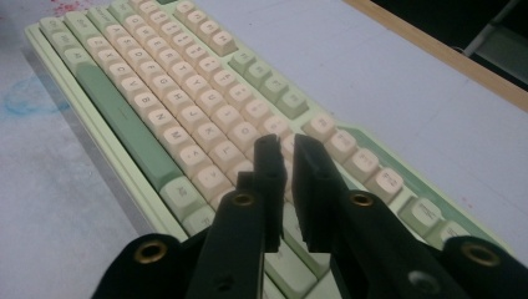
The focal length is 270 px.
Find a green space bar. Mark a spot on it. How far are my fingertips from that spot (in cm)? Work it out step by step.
Where the fingertips would meet: pixel (284, 165), depth ≈ 11.2 cm
Green space bar: pixel (156, 165), depth ≈ 16.0 cm
Forward = object depth - fingertip depth = 16.0 - 11.2 = 4.8 cm
Right of the fingertips ≈ -7.2 cm
Down from the fingertips ≈ 0.3 cm
Distance = sqrt(forward^2 + right^2 + down^2) = sqrt(4.8^2 + (-7.2)^2 + 0.3^2) = 8.7 cm
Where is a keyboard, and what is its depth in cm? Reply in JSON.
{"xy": [177, 96], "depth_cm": 19.2}
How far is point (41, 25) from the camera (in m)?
0.217
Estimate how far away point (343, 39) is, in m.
0.335
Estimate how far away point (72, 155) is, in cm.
18.5
